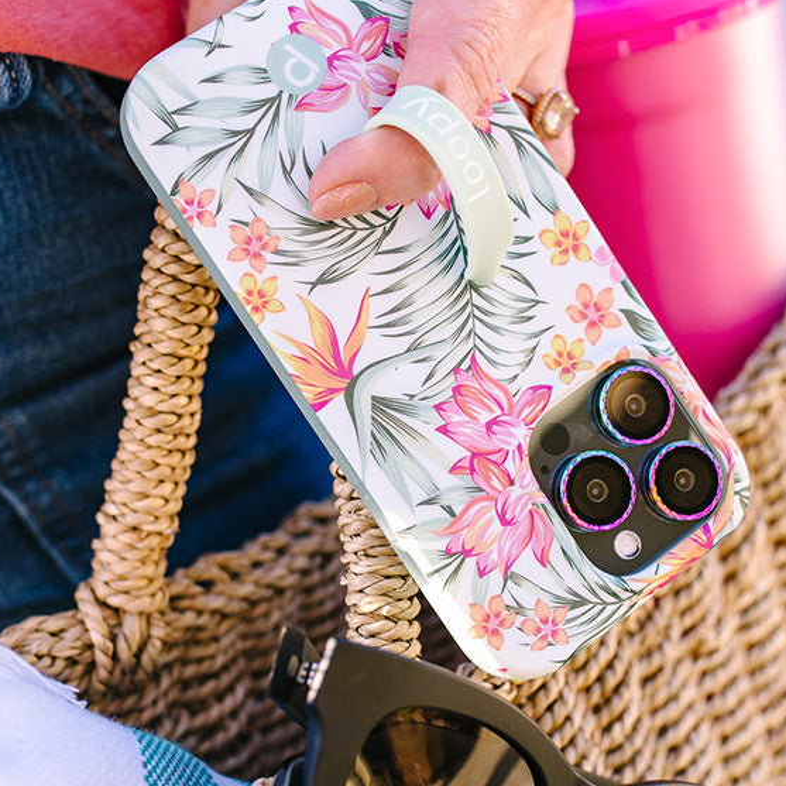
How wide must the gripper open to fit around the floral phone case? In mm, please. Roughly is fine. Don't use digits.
Seventy-seven millimetres
